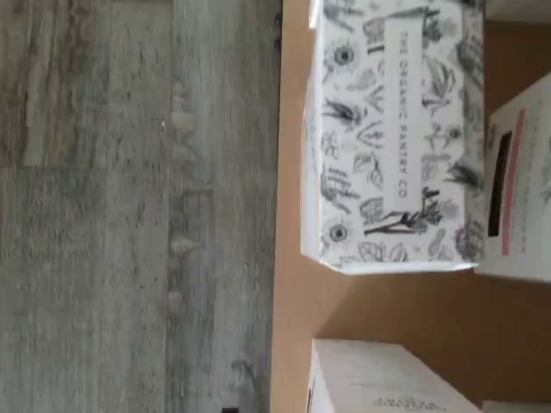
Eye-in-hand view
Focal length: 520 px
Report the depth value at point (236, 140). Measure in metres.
About 0.462 m from the camera.
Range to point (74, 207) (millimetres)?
Around 454 mm.
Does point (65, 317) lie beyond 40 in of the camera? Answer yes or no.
No
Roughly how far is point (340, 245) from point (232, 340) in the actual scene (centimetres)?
Estimated: 27.5 cm.
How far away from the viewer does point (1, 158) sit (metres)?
0.457 m, roughly.
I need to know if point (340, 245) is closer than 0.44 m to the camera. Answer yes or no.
Yes
